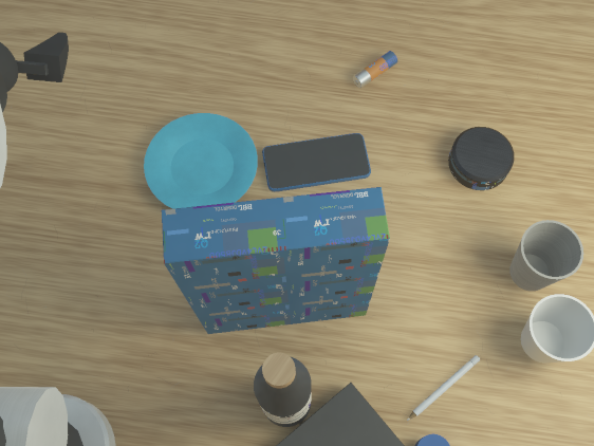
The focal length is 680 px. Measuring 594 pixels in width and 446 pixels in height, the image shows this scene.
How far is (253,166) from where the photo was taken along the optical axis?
93.1 centimetres

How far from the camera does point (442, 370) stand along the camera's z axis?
32.98 inches

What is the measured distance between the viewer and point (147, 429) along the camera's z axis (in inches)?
32.22

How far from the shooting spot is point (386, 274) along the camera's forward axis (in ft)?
2.908

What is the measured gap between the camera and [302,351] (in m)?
0.850

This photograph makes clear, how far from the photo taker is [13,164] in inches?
37.61

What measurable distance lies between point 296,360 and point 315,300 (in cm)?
9.2

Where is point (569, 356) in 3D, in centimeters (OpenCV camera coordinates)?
(32.6, 16.0, 79.6)

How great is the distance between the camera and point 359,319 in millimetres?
864

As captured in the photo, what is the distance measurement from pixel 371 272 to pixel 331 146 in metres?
0.301

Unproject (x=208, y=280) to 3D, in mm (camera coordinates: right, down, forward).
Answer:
(-85, 56, 660)

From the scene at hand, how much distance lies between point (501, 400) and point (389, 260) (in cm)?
22.5

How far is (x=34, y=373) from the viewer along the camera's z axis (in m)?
0.846

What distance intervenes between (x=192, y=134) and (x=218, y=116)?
0.043 metres
